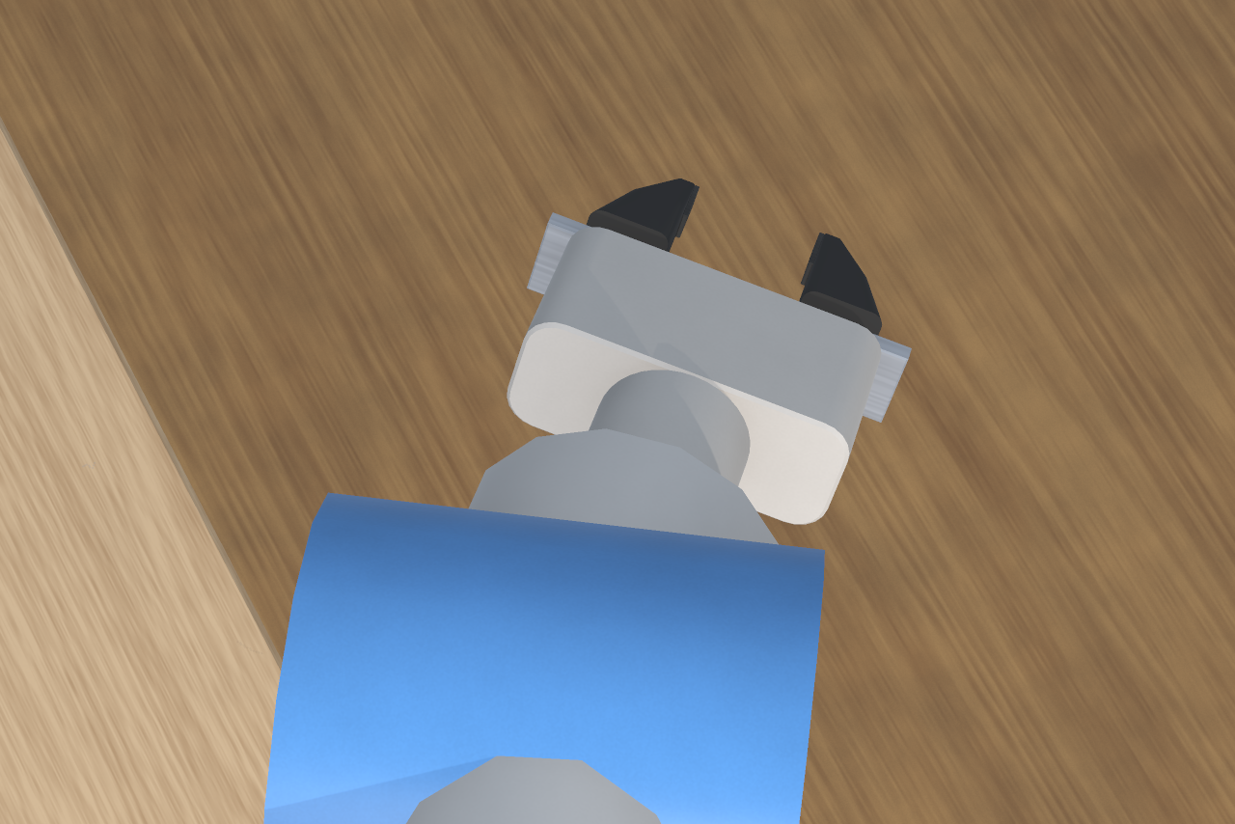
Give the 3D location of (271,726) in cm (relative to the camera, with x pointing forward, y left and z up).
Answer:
(104.0, 10.5, -9.5)

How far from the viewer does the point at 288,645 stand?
0.756 meters

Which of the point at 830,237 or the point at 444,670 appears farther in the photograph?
the point at 830,237

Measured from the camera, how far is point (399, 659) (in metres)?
0.754

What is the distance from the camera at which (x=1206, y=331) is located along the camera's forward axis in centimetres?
197.0

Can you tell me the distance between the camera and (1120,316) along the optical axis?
1.974 m

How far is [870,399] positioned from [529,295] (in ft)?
3.441

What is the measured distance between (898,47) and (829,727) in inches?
16.83

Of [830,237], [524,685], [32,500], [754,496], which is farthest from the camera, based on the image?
[32,500]

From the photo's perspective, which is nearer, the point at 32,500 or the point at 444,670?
the point at 444,670

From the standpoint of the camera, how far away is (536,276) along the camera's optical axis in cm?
93.9

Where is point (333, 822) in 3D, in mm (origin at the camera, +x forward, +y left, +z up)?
(752, 62, -90)

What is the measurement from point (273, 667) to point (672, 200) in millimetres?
207

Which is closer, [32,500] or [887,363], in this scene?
[887,363]

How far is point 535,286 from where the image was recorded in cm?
94.1

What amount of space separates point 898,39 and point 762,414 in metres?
1.186

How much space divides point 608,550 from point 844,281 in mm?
183

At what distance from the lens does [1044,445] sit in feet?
6.368

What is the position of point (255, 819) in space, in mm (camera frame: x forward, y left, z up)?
(1028, 108, -122)

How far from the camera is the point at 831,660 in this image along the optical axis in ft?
6.194

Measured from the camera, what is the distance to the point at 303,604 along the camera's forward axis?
2.491 ft

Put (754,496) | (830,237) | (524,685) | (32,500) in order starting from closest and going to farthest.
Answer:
1. (524,685)
2. (754,496)
3. (830,237)
4. (32,500)

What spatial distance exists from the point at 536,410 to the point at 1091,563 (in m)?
1.049
